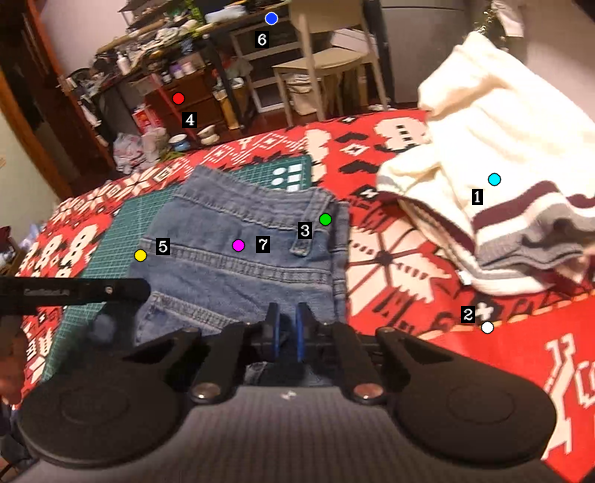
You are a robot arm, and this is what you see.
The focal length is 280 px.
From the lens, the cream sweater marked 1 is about 17 cm away.
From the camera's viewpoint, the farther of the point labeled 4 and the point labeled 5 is the point labeled 4.
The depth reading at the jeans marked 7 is 21 cm.
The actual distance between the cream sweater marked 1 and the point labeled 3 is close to 14 cm.
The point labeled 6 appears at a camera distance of 125 cm.
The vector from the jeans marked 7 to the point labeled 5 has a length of 10 cm.
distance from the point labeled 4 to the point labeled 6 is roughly 82 cm
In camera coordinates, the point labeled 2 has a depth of 14 cm.
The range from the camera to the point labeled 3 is 20 cm.
